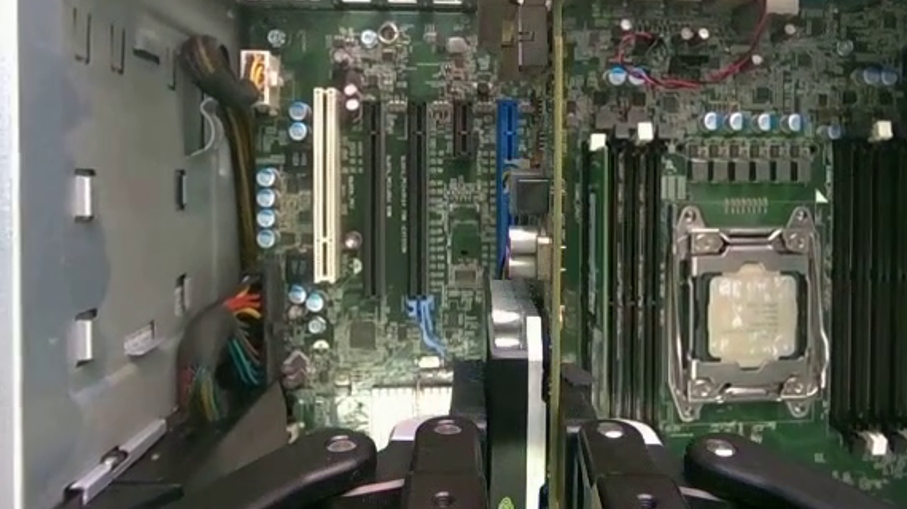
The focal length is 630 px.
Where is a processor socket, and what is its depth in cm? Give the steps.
Location: (751, 320)
Edges: (747, 228), (747, 401)
Span in the image = 401 - 228 = 173 px
True span ~ 8.3 cm
Distance = focal length * true span / span in the image = 630 * 8.3 / 173 = 30.2 cm
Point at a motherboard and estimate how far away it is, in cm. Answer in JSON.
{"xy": [393, 83], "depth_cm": 29.0}
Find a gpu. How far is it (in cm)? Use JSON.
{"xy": [524, 347], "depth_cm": 12.6}
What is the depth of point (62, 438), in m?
0.157
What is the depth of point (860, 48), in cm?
30.4
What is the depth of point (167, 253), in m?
0.217
